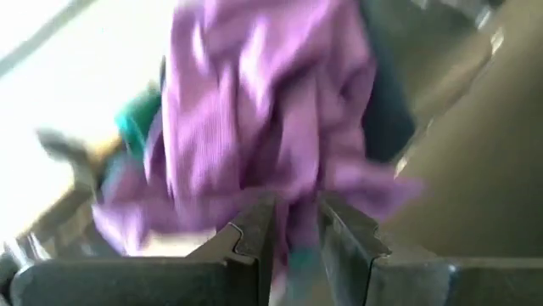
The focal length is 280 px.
Question: I'd like the distance from the camera to point <429, 38>. A rough figure will do.
Answer: It's roughly 266 millimeters from the lens.

Question: How much distance separates the camera from point <405, 132>? A rough figure will do.
Answer: Estimated at 245 millimeters.

Question: What's the length of the vector from point <405, 132> to point <524, 170>? A rough figure will do.
Answer: That's roughly 102 millimeters.

